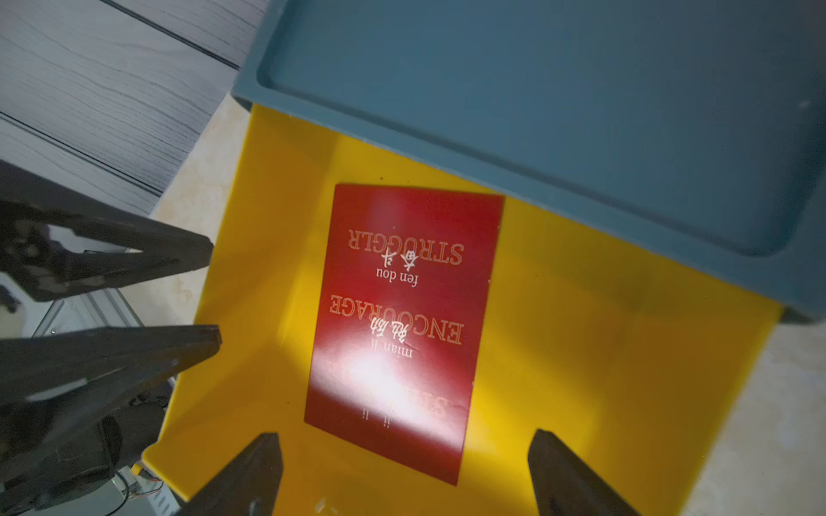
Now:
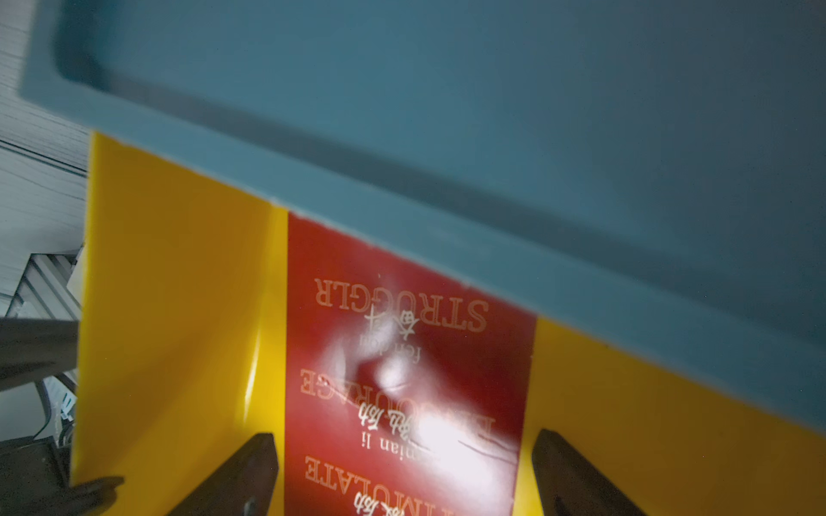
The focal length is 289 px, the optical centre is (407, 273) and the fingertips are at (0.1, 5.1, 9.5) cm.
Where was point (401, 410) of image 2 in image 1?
[401, 321]
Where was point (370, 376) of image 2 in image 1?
[381, 297]
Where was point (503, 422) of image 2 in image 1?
[469, 326]
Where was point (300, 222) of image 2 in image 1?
[344, 189]
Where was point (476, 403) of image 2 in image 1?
[452, 314]
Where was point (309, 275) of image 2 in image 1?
[345, 227]
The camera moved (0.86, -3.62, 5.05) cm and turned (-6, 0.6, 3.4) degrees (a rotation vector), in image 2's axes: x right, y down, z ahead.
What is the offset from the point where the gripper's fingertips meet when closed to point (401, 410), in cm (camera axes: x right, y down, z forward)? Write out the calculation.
Same point in image 1: (401, 321)
Lens distortion: small
With the camera's turn undone = (401, 321) rotated by (6, -0.6, -3.4) degrees = (400, 291)
Disparity in y = 291 - 410 = -119 px
Pixels from centre = 291 - 273 = 18 px
Depth = (focal length · move down - pixels from centre · move ahead) / disparity = (289 · (-3.62) - 18 · 5.05) / (-119) = (-1046.18 - 90.9) / (-119) = -1137.08 / (-119) = 9.6 cm
Right of the camera ≈ -0.2 cm
Down from the camera ≈ 4.2 cm
Offset = (right, down, depth) - fingertips = (-0.2, 4.2, 9.6) - (0.1, 5.1, 9.5) = (-0.3, -0.9, 0.1) cm
Would closing now pinch that exact spot? yes
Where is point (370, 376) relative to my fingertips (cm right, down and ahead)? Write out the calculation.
Same point in image 1: (381, 297)
Lens distortion: small
With the camera's turn undone = (381, 297) rotated by (6, -0.6, -3.4) degrees = (379, 268)
Disparity in y = 268 - 376 = -108 px
Pixels from centre = 268 - 273 = -5 px
Depth = (focal length · move down - pixels from centre · move ahead) / disparity = (289 · (-3.62) - (-5) · 5.05) / (-108) = (-1046.18 - (-25.25)) / (-108) = -1020.93 / (-108) = 9.5 cm
Right of the camera ≈ -1.2 cm
Down from the camera ≈ 3.1 cm
Offset = (right, down, depth) - fingertips = (-1.2, 3.1, 9.5) - (0.1, 5.1, 9.5) = (-1.3, -2.0, 0.0) cm
Would closing now pinch that exact spot? maybe
